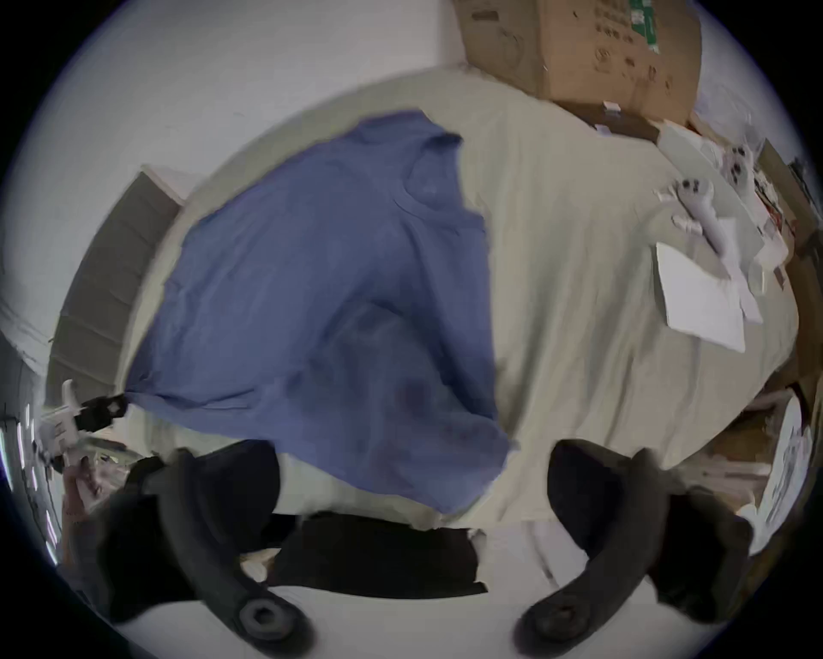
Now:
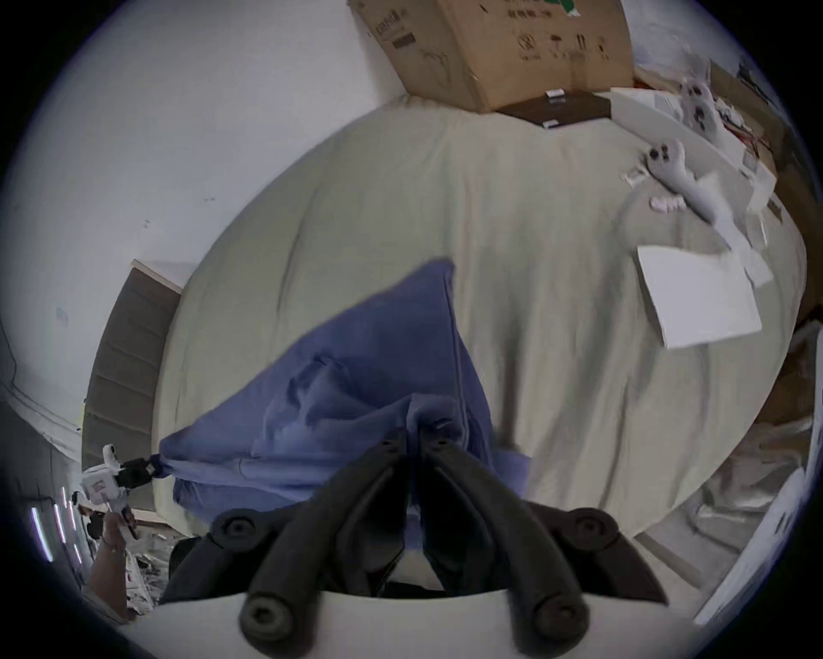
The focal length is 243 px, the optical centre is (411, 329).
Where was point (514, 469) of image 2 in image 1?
[535, 393]
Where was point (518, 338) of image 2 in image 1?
[550, 281]
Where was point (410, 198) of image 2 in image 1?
[464, 149]
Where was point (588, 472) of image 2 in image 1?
[597, 411]
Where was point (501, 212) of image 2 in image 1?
[548, 182]
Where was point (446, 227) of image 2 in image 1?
[496, 179]
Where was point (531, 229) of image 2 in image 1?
[572, 202]
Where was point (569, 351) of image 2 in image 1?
[591, 302]
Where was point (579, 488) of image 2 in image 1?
[588, 425]
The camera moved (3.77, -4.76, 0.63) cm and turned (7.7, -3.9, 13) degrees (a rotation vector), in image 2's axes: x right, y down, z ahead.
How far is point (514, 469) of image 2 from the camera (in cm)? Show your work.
In image 1: (535, 393)
Lens distortion: too large to triangulate
Estimated depth ~ 13.0 cm
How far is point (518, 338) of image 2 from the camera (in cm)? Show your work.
In image 1: (550, 281)
Lens distortion: too large to triangulate
Estimated depth ~ 16.3 cm
